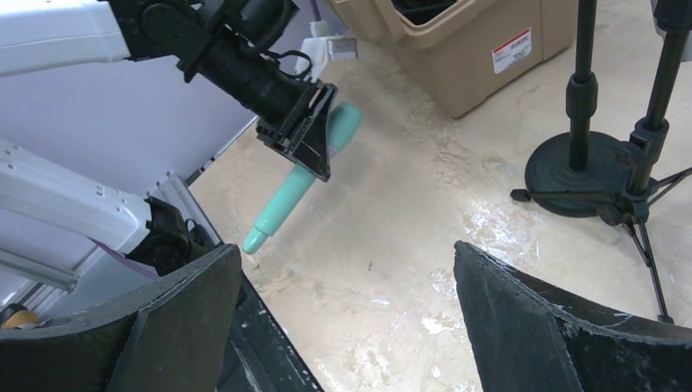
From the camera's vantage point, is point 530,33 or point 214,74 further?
point 530,33

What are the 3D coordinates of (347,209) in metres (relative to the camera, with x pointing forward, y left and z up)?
(0.553, -0.003, -0.019)

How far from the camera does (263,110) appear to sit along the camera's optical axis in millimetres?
434

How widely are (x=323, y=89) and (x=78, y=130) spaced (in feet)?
1.605

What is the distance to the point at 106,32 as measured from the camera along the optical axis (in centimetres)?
33.0

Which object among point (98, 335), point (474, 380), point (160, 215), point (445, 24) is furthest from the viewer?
point (160, 215)

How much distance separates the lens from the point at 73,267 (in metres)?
0.766

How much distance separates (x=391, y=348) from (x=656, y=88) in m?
0.334

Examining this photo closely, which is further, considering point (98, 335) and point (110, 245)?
point (110, 245)

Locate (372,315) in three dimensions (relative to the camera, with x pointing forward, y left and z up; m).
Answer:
(0.452, -0.032, -0.143)

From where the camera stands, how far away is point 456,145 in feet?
1.723

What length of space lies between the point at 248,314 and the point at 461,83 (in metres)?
0.422

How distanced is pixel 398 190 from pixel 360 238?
0.086 meters

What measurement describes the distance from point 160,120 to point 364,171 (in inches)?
16.92

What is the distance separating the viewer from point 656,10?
0.199 metres

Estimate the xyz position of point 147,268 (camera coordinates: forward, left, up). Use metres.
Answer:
(0.686, 0.359, -0.132)

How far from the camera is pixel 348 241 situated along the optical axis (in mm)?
522

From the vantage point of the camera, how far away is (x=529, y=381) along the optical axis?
8.5cm

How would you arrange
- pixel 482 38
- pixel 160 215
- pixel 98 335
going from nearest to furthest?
pixel 98 335 < pixel 482 38 < pixel 160 215

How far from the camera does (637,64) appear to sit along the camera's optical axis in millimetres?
469

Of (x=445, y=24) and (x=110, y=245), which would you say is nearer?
(x=445, y=24)

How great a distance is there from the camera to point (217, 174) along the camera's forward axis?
0.741 m

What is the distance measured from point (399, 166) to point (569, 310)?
47.8 cm
